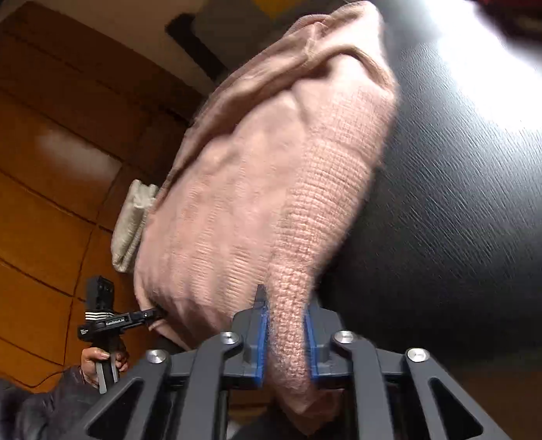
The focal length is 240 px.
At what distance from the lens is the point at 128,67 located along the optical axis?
111.8cm

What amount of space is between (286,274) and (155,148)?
136.3 cm

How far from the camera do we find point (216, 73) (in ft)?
3.518

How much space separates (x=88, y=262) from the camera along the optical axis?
87.7 centimetres

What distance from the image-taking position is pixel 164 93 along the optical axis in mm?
1295

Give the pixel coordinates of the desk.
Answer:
(477, 208)

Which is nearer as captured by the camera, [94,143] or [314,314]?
[314,314]

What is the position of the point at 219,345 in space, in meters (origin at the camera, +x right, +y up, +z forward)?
(-0.018, -0.044, 0.075)

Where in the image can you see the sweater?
(267, 189)

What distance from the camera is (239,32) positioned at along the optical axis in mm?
827

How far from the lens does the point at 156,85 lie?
4.134 feet

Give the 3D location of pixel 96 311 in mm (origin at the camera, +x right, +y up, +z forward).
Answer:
(-284, -145, 295)

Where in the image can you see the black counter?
(477, 189)

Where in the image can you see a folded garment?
(131, 224)

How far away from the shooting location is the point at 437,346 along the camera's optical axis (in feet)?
0.258

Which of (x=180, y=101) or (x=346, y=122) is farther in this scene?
(x=180, y=101)

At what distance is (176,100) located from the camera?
135.1 centimetres

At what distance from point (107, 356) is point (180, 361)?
34.7 centimetres

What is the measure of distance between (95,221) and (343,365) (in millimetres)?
1231

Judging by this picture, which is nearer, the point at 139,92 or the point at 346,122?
the point at 346,122

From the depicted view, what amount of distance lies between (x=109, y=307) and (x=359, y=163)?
44.8cm
